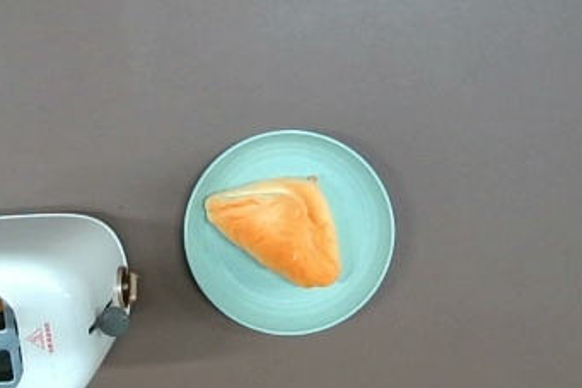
Prompt: If you swept your gaze across the photo from one side edge to the other, which edge, left or right, should you start from to reach the toaster as late as possible?
Response: right

Prompt: Assuming x increases rightward, does the toaster have a larger x-coordinate than the image's centre pixel?
Response: no

